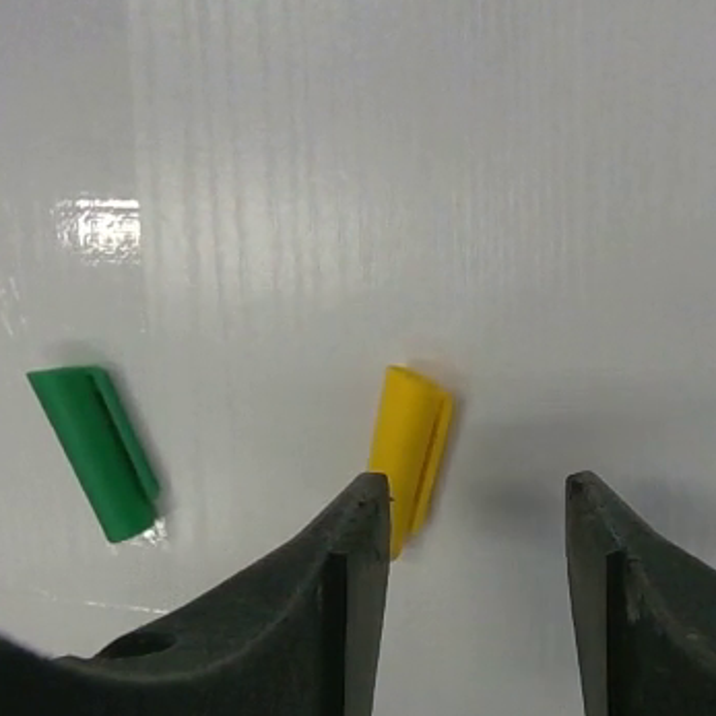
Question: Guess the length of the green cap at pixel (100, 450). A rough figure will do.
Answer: Around 0.04 m long.

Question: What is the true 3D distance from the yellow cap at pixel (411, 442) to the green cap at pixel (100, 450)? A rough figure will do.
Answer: Just about 0.07 m.

